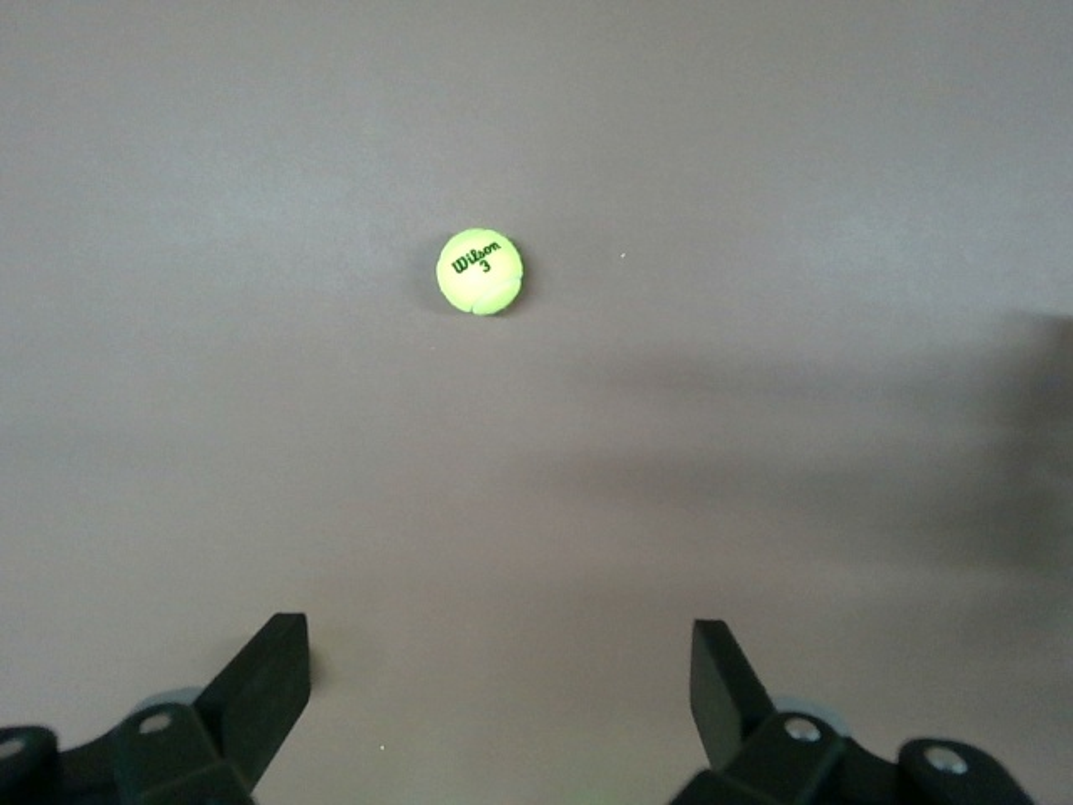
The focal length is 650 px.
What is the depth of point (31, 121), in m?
0.537
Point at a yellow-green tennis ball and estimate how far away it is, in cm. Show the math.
Position in the image: (478, 269)
Edge pixels: (449, 241), (510, 301)
Apparent size = sqrt((510 - 449)**2 + (301 - 241)**2) = 86 px
Actual size ~ 6.7 cm
Depth = focal length * actual size / apparent size = 650 * 6.7 / 86 = 50.6 cm
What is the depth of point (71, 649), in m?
0.625
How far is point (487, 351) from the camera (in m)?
0.578
